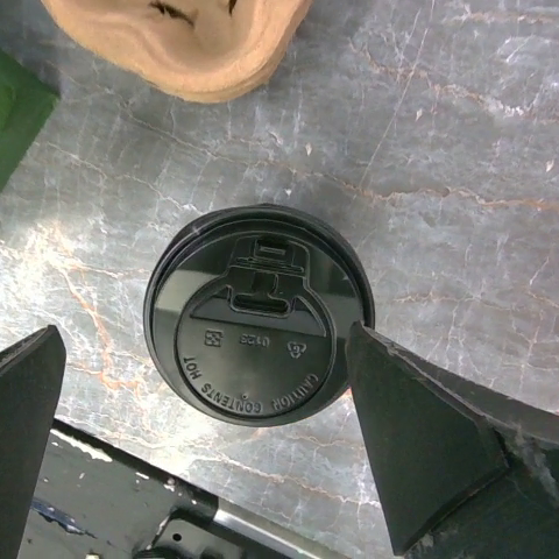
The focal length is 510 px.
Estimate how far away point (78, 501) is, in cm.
34.0
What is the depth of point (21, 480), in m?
0.116
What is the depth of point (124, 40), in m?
0.192
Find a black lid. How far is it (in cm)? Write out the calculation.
Location: (257, 290)
Opposite edges: (212, 416), (300, 212)
Apparent size = √((300 - 212)² + (416 - 212)²) = 222 px
Physical size ≈ 8.5 cm
Distance = focal length · physical size / apparent size = 510 · 8.5 / 222 = 19.5 cm
